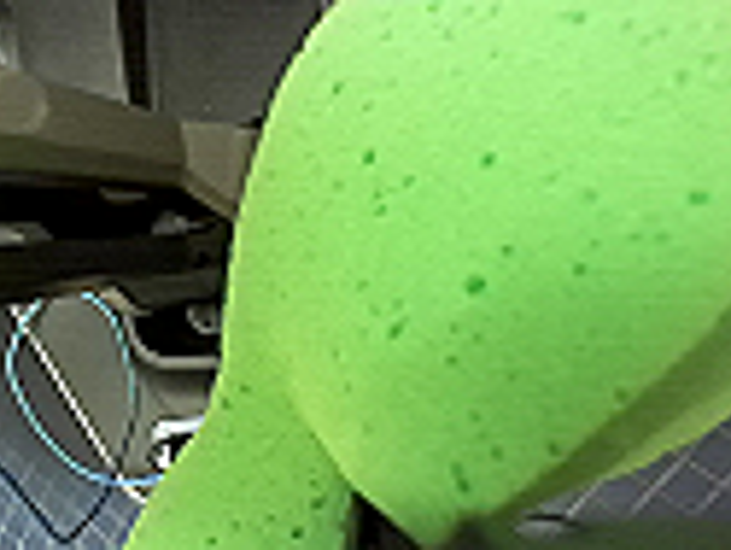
Input: Is the distance from the camera to pixel (166,84) smaller than the distance from the camera to pixel (137,295)?
Output: No.
Input: what's the gap in depth from pixel (219,219) to pixel (172,32)
Output: 20.4 cm.
Input: What's the range from the camera to pixel (119,453)?
Output: 44.8 cm.
Input: Estimate how far from the lens pixel (178,342) is.
Output: 43.8 cm.
Input: What depth would a depth sensor at the camera report for pixel (225,178)?
Output: 24.8 cm.
Input: Please determine how far apart pixel (172,32) and pixel (219,219) are.
Output: 30.6 cm.
